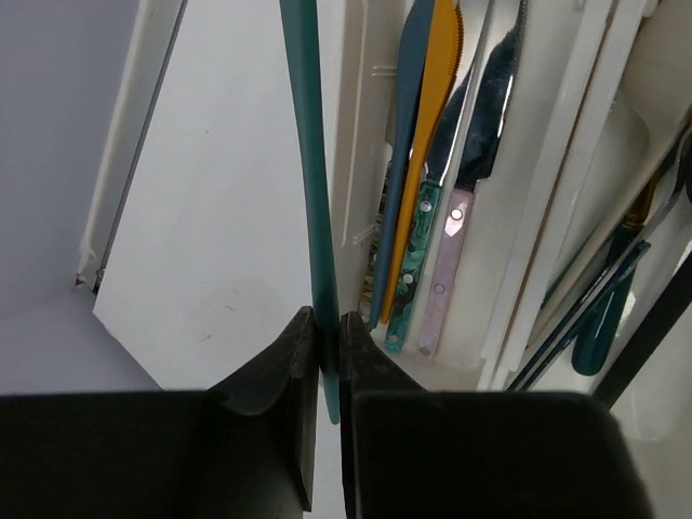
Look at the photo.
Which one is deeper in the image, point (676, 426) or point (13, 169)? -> point (13, 169)
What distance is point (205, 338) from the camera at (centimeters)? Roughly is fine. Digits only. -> 39
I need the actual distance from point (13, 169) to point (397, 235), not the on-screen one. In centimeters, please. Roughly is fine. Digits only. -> 30
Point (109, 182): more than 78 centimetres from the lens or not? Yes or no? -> No
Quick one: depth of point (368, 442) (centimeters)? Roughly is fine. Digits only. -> 3
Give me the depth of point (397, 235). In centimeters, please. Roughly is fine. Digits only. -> 24
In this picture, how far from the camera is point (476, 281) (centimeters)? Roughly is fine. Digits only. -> 24
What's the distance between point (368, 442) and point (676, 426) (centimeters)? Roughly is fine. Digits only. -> 26
